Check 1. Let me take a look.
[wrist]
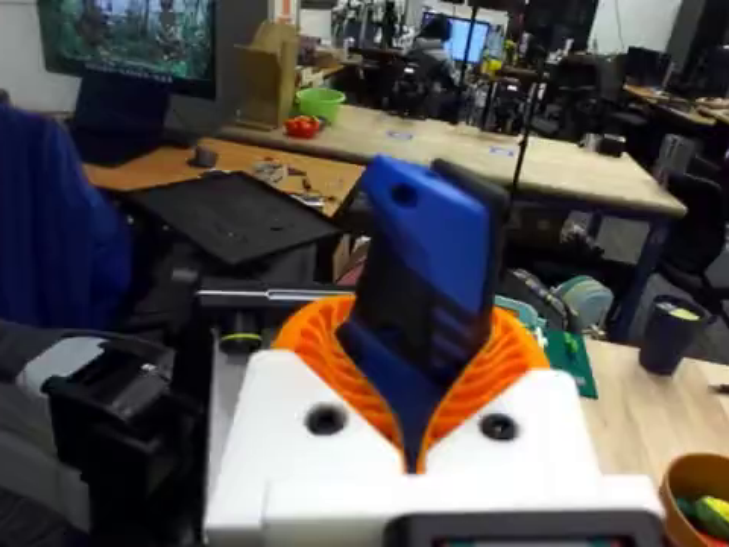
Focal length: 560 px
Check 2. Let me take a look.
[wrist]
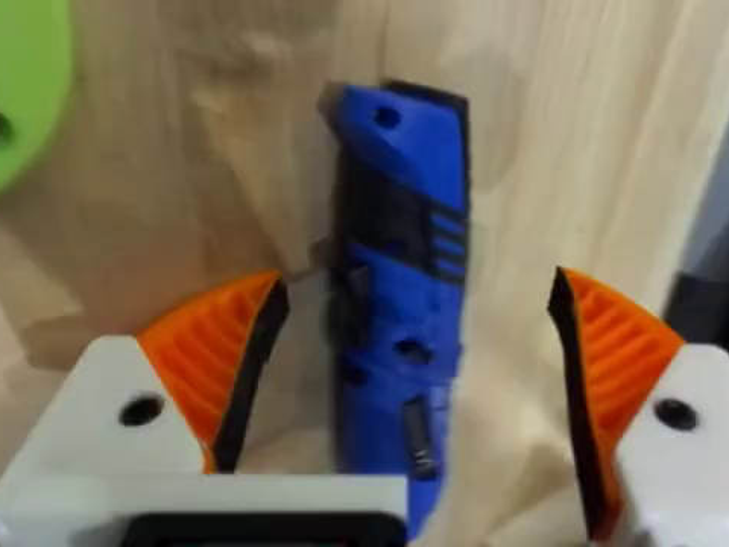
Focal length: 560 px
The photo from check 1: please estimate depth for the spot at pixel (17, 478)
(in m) about 0.400 meters
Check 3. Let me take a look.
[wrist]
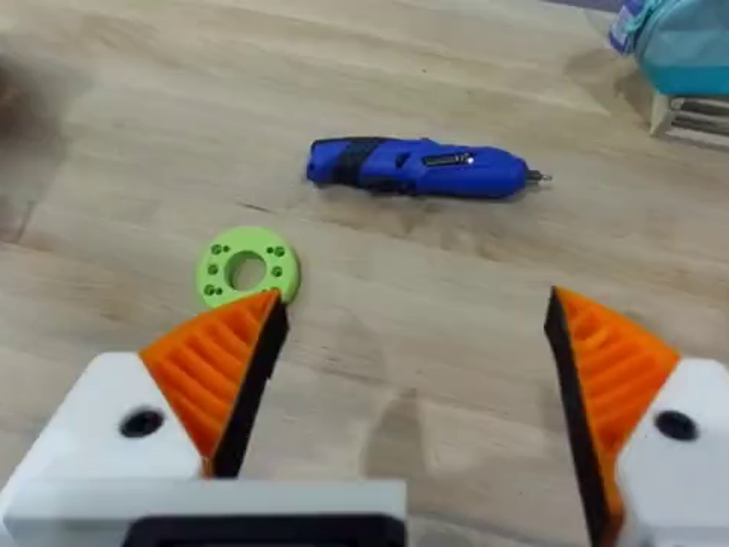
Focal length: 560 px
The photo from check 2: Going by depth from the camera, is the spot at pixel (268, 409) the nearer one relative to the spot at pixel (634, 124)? yep
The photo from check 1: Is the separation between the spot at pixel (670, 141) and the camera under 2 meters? nope
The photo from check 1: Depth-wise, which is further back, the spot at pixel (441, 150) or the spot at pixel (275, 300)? the spot at pixel (441, 150)
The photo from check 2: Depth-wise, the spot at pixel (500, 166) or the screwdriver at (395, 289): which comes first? the screwdriver at (395, 289)
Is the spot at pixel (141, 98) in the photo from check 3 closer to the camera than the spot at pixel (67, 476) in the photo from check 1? nope
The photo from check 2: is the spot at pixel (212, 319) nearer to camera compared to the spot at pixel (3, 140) nope
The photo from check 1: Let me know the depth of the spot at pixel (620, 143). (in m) about 2.632 meters
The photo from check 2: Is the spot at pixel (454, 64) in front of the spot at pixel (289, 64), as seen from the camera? nope
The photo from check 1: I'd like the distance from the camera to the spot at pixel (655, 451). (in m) about 0.670 meters
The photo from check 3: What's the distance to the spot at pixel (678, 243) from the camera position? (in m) about 0.500 meters
